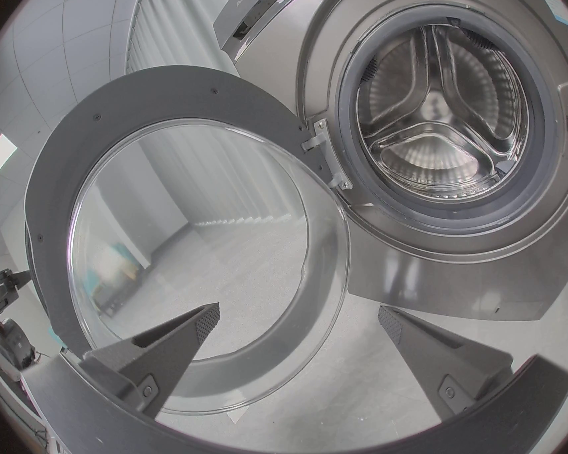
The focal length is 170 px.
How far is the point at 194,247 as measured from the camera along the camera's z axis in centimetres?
202.0

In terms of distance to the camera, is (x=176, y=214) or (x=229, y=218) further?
(x=176, y=214)

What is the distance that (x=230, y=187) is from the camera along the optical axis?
1561 millimetres

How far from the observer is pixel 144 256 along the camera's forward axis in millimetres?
2146

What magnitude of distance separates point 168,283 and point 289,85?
6.160 feet

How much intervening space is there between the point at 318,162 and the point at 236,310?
2.560 feet

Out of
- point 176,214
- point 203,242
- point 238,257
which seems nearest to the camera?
point 238,257

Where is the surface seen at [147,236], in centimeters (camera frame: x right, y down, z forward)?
(-234.6, 17.3, 255.7)

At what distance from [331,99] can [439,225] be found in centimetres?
26.4

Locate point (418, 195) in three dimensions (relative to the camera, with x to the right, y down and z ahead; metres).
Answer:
(0.255, -0.058, 0.272)

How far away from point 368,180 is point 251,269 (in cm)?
89.7

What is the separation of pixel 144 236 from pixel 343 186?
3330 millimetres

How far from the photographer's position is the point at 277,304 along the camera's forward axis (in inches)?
27.50

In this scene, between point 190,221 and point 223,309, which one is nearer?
point 223,309

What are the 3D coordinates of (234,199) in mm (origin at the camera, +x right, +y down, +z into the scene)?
(-493, -270, 1664)

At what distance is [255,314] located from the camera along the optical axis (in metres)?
0.70

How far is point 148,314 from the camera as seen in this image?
3.821 feet

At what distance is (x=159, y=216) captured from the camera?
2722 mm

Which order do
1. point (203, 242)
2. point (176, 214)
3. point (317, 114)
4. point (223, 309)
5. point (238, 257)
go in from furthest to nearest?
point (176, 214) → point (203, 242) → point (238, 257) → point (223, 309) → point (317, 114)

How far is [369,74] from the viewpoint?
0.17m

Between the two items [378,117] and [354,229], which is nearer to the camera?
[354,229]

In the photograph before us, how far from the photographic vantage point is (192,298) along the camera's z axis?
41.84 inches

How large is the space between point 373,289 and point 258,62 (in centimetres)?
59.5
